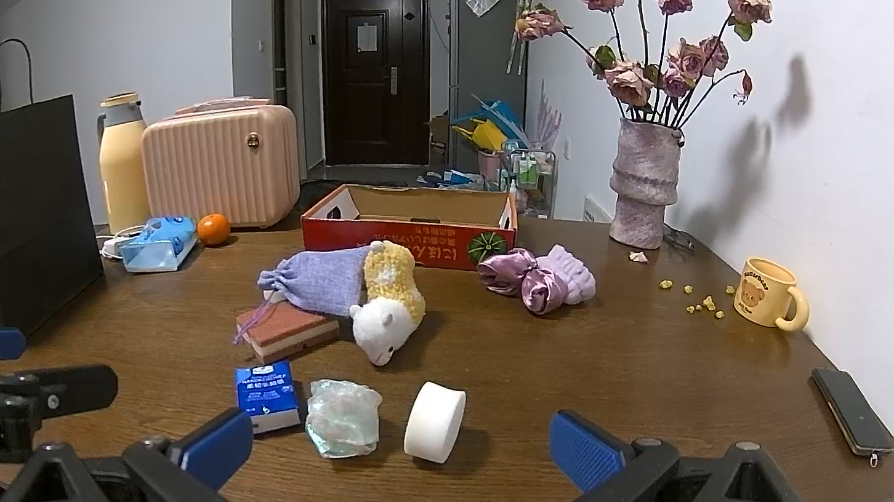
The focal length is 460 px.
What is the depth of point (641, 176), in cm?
72.6
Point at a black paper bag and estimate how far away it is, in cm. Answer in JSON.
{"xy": [37, 231], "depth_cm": 51.4}
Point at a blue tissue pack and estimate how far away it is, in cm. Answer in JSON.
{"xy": [266, 392], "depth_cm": 39.6}
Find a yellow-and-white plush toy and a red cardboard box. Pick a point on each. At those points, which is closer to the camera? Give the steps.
Yellow-and-white plush toy: pixel (393, 312), depth ≈ 46.9 cm
Red cardboard box: pixel (451, 229), depth ≈ 66.0 cm
Comparison: 46.9 < 66.0
Closer: yellow-and-white plush toy
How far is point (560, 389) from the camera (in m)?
0.44
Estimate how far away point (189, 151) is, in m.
0.78
